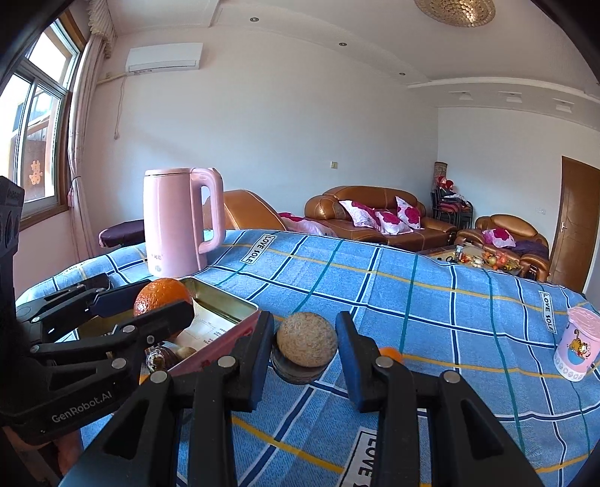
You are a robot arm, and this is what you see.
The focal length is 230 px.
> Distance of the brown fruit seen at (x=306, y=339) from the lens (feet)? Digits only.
0.3
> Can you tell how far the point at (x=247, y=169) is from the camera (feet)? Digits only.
7.3
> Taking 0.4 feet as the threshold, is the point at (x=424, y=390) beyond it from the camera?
No.
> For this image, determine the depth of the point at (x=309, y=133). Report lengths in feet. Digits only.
7.9
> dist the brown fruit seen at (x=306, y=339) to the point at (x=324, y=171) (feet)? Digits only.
9.2
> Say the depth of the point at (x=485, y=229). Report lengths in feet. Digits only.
8.8
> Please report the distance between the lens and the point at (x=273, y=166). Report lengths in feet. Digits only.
7.7
